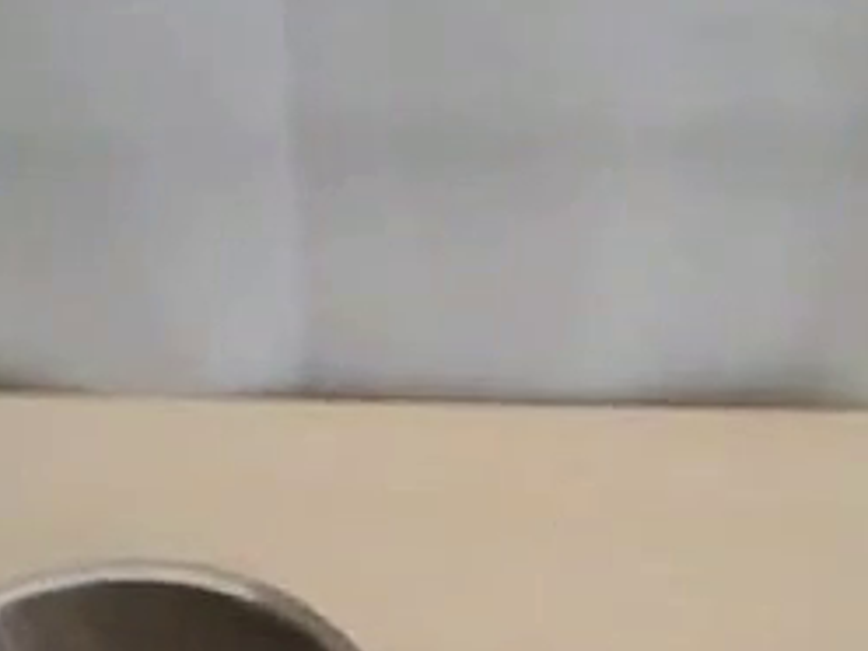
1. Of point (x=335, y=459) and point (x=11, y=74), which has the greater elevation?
Point (x=11, y=74)
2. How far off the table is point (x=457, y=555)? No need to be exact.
0.00 m
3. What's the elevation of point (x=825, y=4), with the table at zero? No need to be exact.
0.16 m
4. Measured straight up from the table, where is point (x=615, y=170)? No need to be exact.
0.10 m
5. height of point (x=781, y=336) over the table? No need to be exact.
0.03 m
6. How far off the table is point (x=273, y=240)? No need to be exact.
0.07 m
